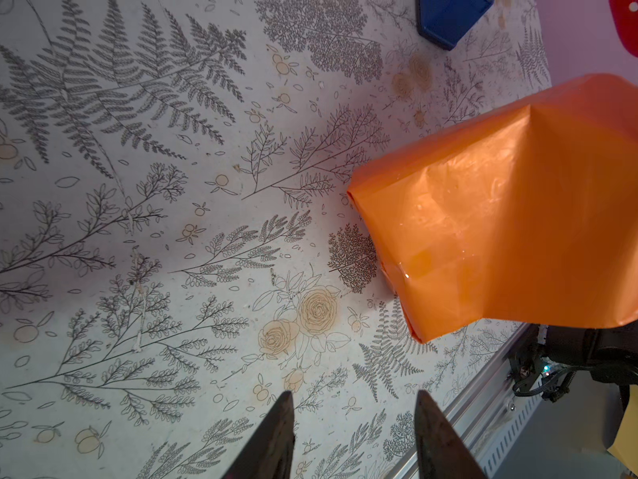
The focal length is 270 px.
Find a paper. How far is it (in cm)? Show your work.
Location: (523, 228)
Endpoints: (531, 95), (613, 327)
Span in the image = √((613 − 531)² + (327 − 95)²) = 246 px
Real span ≈ 13.9 cm
Distance = focal length × real span ÷ span in the image = 270 × 13.9 ÷ 246 = 15.3 cm
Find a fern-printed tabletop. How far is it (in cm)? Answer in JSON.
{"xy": [150, 248], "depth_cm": 17.9}
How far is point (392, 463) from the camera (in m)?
0.281
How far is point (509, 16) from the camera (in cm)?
44.8
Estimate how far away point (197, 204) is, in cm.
19.4
